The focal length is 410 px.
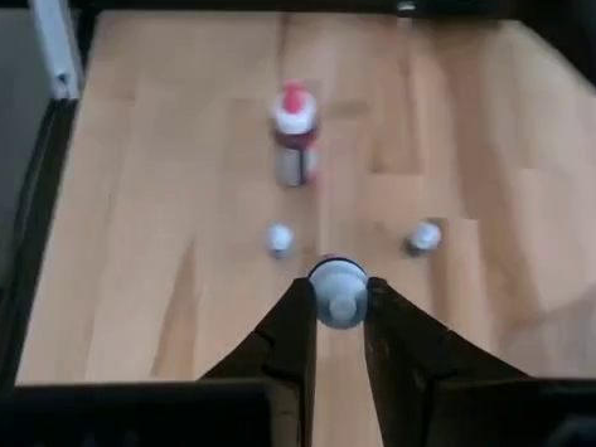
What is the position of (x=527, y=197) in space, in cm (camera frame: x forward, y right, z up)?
(34.4, 19.6, 2.3)

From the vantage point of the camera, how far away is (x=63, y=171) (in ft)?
1.168

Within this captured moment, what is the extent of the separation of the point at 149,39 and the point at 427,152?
0.951 feet

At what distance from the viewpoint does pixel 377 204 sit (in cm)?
34.4

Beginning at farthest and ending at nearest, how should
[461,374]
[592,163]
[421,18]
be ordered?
[421,18] → [592,163] → [461,374]

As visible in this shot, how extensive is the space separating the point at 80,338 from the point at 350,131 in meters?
0.279

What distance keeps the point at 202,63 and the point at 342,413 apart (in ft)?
1.085

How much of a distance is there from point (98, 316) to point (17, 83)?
0.245 meters

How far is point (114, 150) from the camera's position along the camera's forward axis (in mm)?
362

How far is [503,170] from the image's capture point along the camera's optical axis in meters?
0.352

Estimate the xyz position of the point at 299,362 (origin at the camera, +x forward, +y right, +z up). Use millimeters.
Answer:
(64, 0, -22)

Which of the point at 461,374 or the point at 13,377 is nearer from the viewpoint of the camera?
the point at 461,374

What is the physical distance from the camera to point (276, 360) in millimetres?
64

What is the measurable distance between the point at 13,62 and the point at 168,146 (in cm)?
18.8

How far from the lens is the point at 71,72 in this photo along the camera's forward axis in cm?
37.4

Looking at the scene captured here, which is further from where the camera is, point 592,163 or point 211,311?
point 592,163

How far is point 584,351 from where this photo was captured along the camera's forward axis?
12.02 inches

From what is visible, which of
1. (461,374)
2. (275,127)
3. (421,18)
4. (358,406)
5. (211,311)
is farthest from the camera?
(421,18)

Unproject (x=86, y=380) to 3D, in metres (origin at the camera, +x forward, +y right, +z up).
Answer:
(0.302, -0.157, -0.117)

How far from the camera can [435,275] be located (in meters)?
0.325

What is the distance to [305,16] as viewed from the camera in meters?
0.407

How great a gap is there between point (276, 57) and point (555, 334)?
1.112 feet

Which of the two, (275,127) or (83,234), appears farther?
(83,234)
